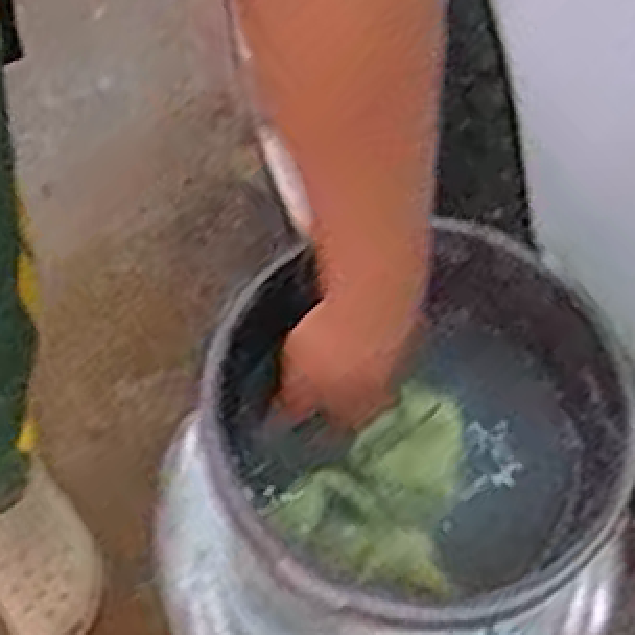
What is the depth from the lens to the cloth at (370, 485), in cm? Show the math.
Edge pixels: (412, 382), (411, 594)
Actual size parallel to the image plane ≈ 12.3 cm
Size in pixels = √((412 − 411)² + (594 − 382)²) = 212 px
Focal length ≈ 1190 px
Distance = focal length × actual size / size in pixels = 1190 × 12.3 / 212 = 69.0 cm
